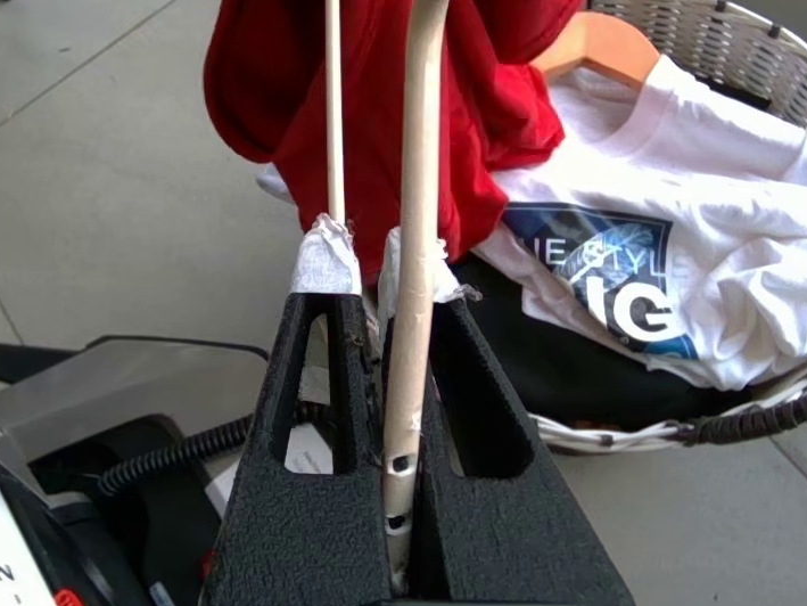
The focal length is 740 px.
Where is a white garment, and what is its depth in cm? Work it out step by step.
Position in the image: (705, 235)
Endpoints: (691, 382), (770, 115)
Span in pixels = √((770 - 691)² + (382 - 115)²) = 278 px
True span ≈ 18.4 cm
Depth = focal length × true span / span in pixels = 740 × 18.4 / 278 = 49.0 cm
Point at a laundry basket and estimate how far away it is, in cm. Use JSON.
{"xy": [744, 55], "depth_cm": 53.8}
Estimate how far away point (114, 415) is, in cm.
61.4
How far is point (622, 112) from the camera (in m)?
0.541
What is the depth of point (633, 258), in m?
0.485
